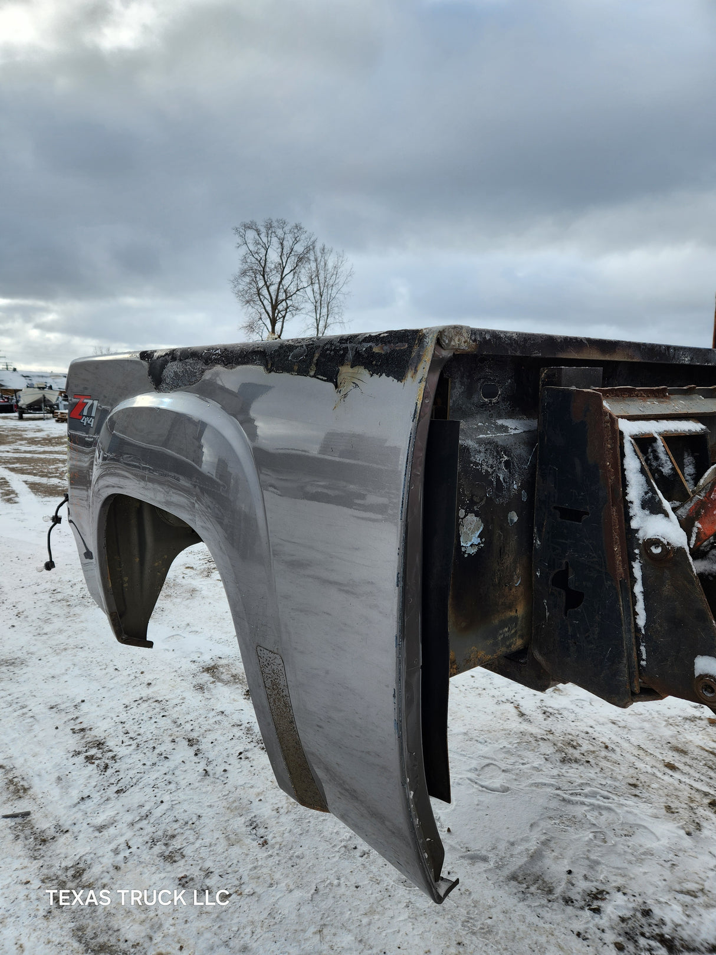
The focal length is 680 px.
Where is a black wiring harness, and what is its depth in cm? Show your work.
Position in the image: (52, 527)
Edges: (45, 569), (65, 495)
Size in the image = √((65 - 45)² + (569 - 495)²) = 77 px
Real size ≈ 28.1 cm
Distance = focal length · real size / size in the image = 680 · 28.1 / 77 = 248.2 cm
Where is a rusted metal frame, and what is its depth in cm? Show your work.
Position in the image: (580, 548)
Edges: (572, 390), (592, 691)
Size in the image = √((592 - 572)² + (691 - 390)²) = 302 px
Real size ≈ 49.8 cm
Distance = focal length · real size / size in the image = 680 · 49.8 / 302 = 112.1 cm
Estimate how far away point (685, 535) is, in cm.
104.8
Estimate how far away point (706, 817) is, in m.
1.582
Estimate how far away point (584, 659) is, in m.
1.139
